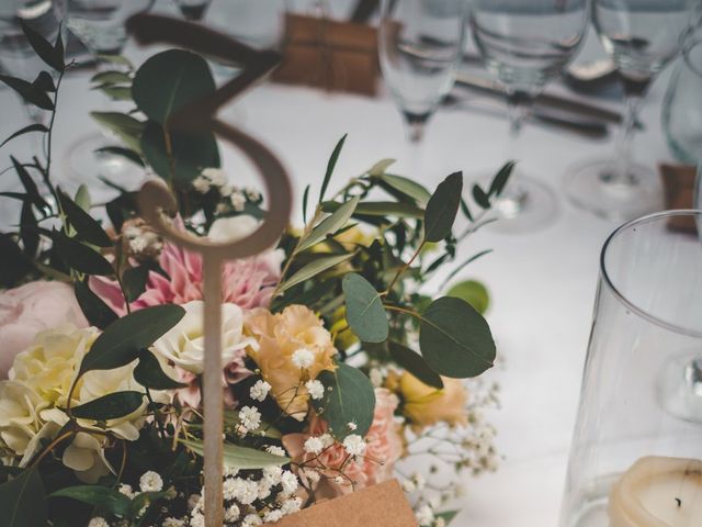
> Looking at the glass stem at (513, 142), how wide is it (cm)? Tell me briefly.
Probably around 1 centimetre.
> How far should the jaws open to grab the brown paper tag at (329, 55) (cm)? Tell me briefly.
7 centimetres wide.
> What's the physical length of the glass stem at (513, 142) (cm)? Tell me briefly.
Roughly 9 centimetres.
